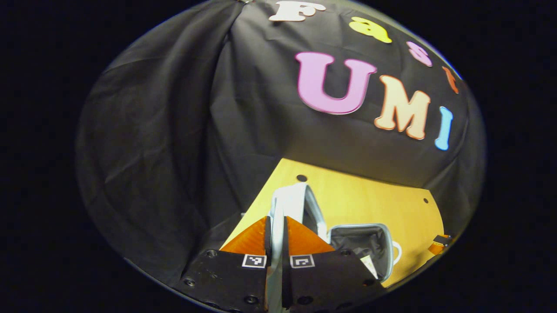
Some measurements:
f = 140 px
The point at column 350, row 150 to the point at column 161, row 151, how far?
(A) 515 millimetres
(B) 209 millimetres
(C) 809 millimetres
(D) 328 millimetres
(C) 809 millimetres
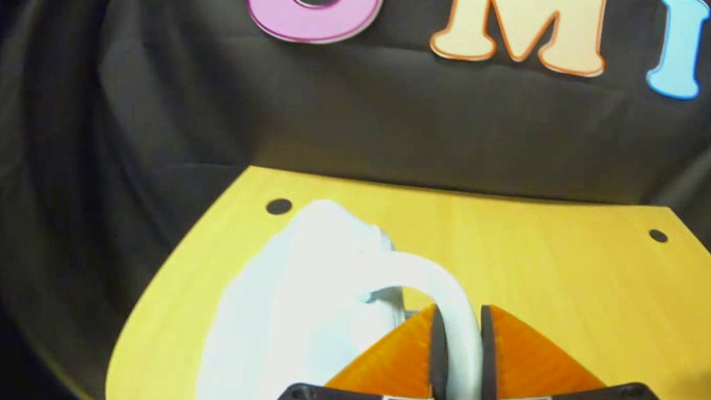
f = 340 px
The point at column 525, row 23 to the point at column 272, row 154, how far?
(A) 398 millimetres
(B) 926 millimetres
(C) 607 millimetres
(C) 607 millimetres
